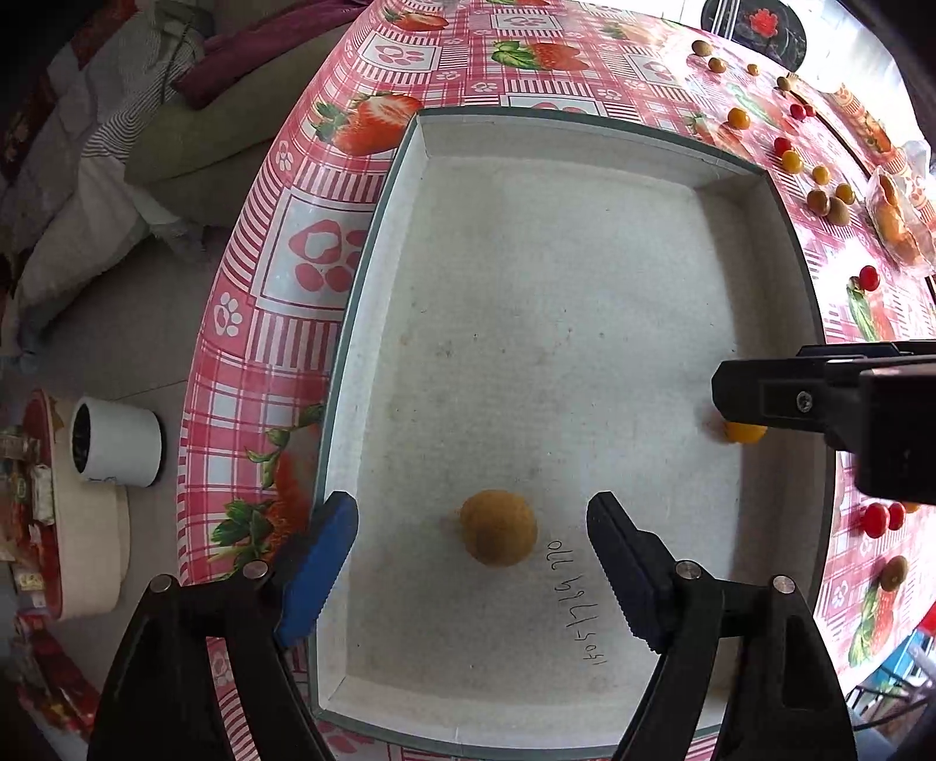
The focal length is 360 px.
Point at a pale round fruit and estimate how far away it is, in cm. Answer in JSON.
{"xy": [498, 521], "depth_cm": 11.4}
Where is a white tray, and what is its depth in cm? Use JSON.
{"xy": [557, 284], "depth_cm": 15.5}
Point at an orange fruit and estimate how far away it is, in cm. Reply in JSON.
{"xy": [736, 432], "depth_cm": 12.5}
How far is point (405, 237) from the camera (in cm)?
16.6
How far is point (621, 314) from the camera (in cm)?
14.9
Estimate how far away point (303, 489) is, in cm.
14.3
